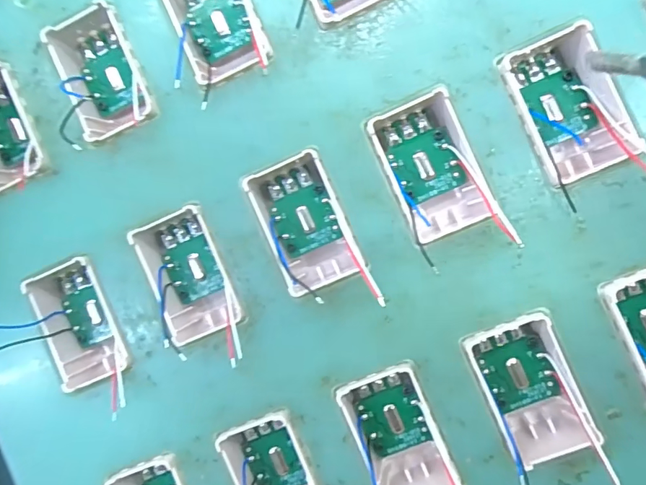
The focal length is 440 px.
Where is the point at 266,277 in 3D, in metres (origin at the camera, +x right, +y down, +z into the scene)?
(-0.014, 0.008, 0.107)

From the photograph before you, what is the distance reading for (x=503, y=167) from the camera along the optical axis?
3.99 inches

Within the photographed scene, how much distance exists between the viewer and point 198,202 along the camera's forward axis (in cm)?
10.7

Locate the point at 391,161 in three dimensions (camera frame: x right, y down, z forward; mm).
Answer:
(17, -20, 110)

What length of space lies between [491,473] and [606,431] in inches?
1.05

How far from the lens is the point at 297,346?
0.11 metres

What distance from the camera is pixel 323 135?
0.343 ft

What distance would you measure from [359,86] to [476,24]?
1.13 inches

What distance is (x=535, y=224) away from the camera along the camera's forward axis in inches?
4.01

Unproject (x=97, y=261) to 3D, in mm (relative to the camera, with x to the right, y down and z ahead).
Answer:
(-57, 5, 110)

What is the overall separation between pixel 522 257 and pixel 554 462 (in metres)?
0.05

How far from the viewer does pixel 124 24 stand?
0.346 feet

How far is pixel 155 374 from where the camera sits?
0.11 meters

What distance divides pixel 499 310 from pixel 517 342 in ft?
0.04

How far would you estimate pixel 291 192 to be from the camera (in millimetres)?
113

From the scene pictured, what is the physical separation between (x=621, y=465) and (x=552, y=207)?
0.06 meters

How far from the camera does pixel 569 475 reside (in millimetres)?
103

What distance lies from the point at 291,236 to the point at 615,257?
7.4 centimetres
